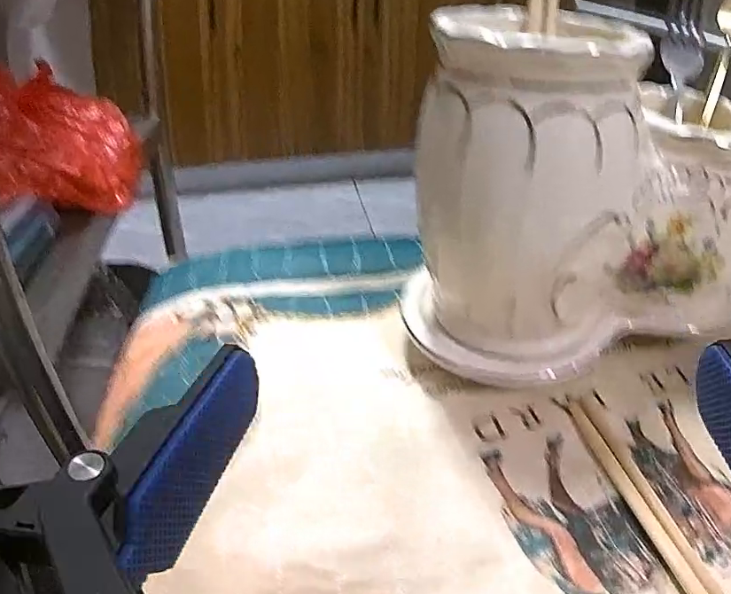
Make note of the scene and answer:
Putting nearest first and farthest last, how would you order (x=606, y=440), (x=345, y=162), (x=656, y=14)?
(x=606, y=440) < (x=656, y=14) < (x=345, y=162)

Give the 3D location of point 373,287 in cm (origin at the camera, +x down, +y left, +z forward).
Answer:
(-0.5, -0.4, 29.5)

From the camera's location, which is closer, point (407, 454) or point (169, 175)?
point (407, 454)

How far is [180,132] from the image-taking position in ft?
4.90

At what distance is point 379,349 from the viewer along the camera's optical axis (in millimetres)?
263

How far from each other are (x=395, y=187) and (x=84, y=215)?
4.064 feet

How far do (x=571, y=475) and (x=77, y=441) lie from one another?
0.37 metres

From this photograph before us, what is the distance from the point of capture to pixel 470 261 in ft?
0.66

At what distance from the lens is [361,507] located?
0.19 meters

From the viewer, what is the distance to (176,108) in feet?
4.76

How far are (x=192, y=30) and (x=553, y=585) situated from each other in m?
1.52

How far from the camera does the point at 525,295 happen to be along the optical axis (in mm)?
199

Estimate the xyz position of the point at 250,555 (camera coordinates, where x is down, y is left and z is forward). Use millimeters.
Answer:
(90, 43, 172)

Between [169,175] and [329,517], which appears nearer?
[329,517]

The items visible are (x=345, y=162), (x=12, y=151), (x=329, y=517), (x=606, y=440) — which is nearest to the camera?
(x=329, y=517)

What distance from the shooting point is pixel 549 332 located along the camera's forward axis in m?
0.22

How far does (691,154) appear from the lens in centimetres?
18.9

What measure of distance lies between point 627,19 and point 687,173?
0.81m

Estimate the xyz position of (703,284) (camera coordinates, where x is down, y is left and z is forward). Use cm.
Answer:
(-0.1, -15.3, 21.6)

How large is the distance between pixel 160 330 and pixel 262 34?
4.352 feet

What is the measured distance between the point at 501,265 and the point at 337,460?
0.10 metres

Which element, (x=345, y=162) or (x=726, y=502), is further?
(x=345, y=162)

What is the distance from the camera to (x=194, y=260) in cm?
30.7
